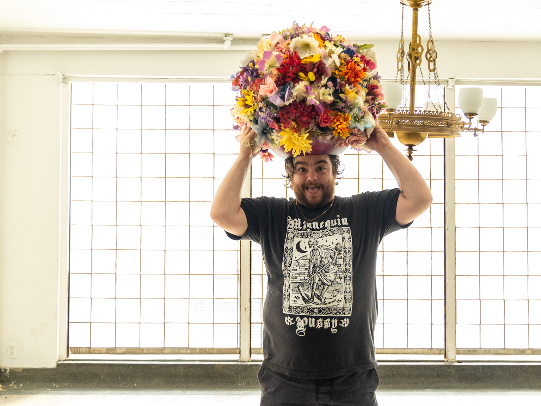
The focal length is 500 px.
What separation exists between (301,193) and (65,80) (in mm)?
3178

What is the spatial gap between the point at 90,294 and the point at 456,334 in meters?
3.14

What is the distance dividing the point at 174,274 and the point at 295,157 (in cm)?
291

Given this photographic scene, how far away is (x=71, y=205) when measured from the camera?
4376 millimetres

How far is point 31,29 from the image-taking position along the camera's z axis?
13.2 ft

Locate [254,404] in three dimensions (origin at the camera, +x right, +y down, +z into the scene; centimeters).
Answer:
(-12, 152, 383)

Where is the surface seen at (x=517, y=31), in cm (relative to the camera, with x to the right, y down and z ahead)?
(193, -134, 382)

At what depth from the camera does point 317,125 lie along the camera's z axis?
1.61m

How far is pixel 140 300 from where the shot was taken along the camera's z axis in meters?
4.39

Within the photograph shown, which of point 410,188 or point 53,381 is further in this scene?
point 53,381

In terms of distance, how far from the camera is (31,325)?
4179 mm

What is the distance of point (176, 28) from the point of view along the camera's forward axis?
395 cm

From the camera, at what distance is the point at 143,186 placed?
439cm

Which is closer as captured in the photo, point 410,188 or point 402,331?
point 410,188

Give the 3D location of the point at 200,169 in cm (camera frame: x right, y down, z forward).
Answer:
(-60, -29, 436)

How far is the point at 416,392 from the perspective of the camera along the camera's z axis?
13.1ft

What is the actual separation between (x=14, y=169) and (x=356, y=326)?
3520mm

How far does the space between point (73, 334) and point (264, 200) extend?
328 cm

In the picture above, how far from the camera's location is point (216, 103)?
438cm

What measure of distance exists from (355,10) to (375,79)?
2.00 meters

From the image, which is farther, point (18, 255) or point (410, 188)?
point (18, 255)
